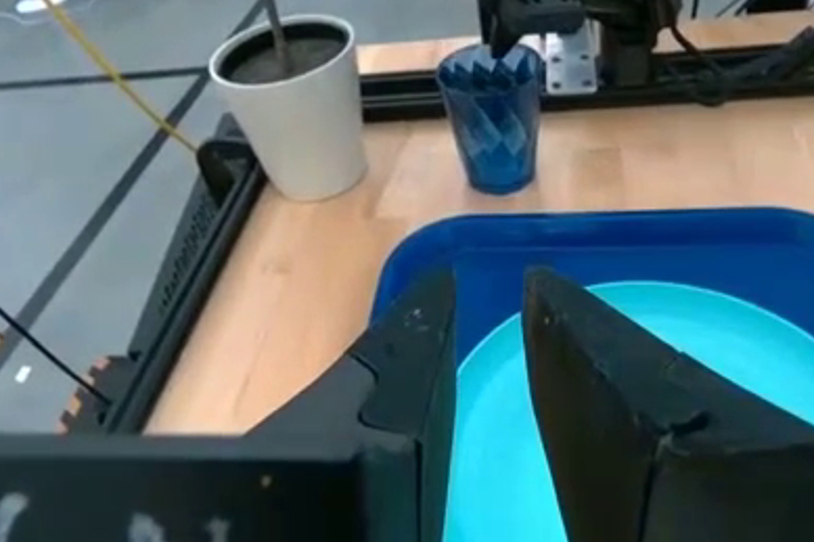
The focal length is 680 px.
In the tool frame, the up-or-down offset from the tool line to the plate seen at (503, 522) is 24 cm down.
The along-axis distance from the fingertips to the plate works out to 19 cm.
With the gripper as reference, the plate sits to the right.
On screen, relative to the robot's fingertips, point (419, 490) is lower.
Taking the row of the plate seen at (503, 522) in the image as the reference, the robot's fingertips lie above it.
